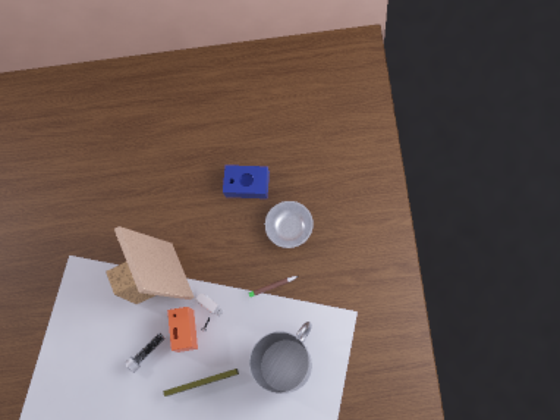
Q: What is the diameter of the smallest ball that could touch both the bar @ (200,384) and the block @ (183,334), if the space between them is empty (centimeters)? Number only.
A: 5.1
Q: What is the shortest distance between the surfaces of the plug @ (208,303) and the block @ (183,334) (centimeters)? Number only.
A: 1.4
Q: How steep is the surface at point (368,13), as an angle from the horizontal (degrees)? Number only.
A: 90
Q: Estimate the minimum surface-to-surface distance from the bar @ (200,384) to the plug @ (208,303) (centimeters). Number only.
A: 9.4
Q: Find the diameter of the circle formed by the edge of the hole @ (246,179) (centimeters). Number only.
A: 2.5
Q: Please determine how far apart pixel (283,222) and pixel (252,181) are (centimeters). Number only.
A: 9.2
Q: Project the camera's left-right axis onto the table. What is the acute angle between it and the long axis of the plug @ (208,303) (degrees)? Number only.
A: 37
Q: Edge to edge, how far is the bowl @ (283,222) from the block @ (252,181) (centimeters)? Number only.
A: 2.7
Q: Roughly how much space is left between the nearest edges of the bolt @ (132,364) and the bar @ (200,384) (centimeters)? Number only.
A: 5.8
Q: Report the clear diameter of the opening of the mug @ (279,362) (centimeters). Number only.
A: 9.0
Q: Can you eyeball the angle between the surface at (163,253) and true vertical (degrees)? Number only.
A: 11
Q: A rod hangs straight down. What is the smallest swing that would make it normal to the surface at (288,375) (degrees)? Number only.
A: 0
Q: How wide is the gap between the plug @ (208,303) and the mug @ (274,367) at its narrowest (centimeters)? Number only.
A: 9.9
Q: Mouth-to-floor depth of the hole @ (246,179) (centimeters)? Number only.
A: 1.2
